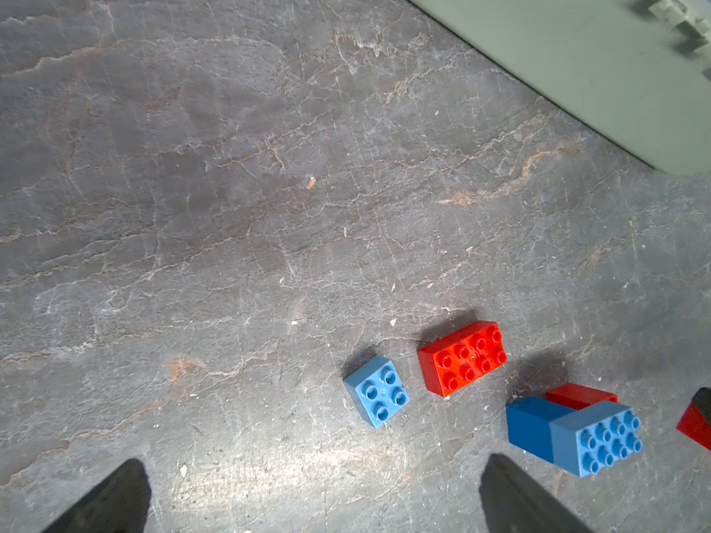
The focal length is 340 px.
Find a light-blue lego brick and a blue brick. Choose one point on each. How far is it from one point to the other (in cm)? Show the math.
Light-blue lego brick: pixel (376, 388), depth ≈ 21.8 cm
Blue brick: pixel (533, 413), depth ≈ 26.4 cm
Difference across the image ≈ 13.7 cm
Depth difference = 26.4 − 21.8 = 4.6 cm
Distance = √(difference across the image² + depth difference²) = √(13.7² + 4.6²) = 14.5 cm
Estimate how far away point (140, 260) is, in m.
0.192
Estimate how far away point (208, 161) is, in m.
0.204
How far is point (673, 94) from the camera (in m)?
0.244
